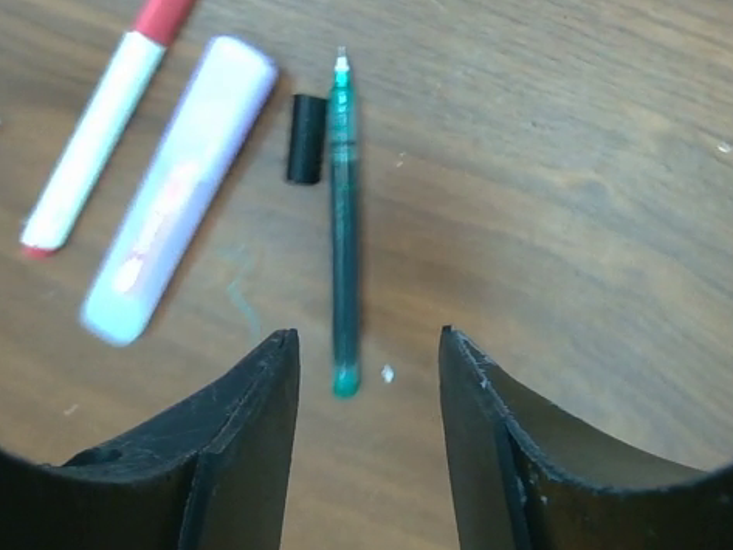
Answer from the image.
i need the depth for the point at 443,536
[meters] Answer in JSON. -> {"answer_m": 0.240}
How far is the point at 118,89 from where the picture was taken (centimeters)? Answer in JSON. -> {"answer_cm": 21.3}
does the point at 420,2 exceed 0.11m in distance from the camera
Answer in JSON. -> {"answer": true}
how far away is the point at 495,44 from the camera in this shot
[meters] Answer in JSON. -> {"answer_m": 0.203}
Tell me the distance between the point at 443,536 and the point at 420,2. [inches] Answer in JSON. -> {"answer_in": 7.8}
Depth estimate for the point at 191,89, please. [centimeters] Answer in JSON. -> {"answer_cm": 20.3}
